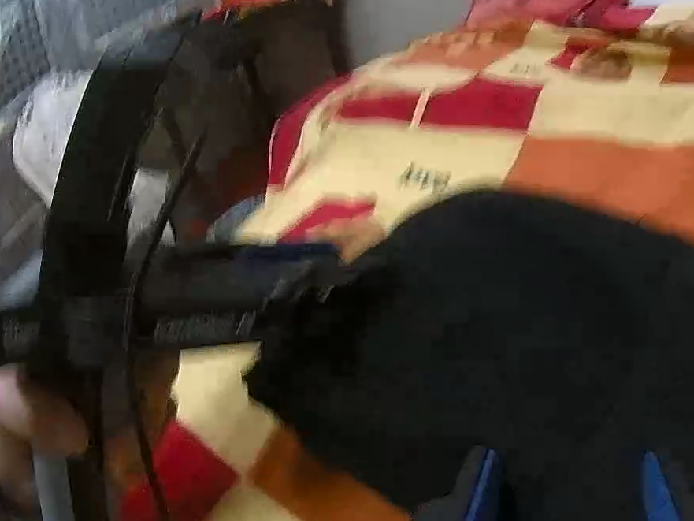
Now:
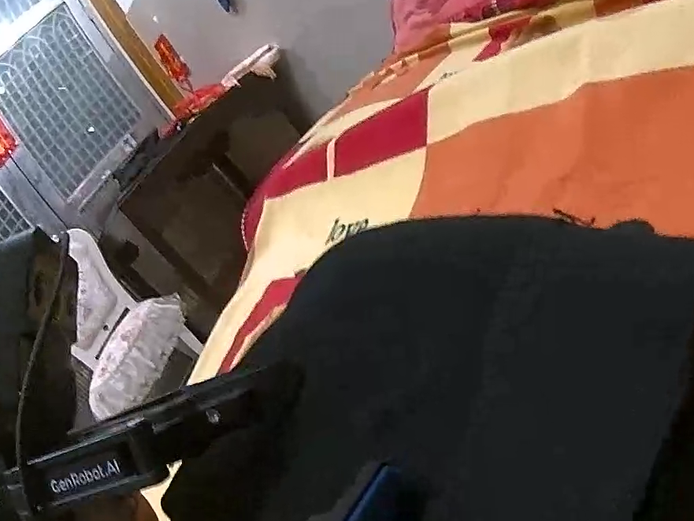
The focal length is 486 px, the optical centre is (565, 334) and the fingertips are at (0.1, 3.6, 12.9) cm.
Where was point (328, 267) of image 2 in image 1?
[450, 215]
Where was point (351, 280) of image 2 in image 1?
[474, 235]
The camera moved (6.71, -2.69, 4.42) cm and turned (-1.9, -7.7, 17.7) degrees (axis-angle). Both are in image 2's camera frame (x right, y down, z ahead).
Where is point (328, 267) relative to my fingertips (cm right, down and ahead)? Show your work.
In image 1: (450, 215)
Lens distortion: too large to triangulate
Depth by eye: about 19.0 cm
Right of the camera: about -10.2 cm
Down from the camera: about -2.9 cm
Offset = (right, down, depth) - fingertips = (-10.2, -2.9, 19.0) - (0.1, 3.6, 12.9) = (-10.3, -6.5, 6.1) cm
Between the fingers? no
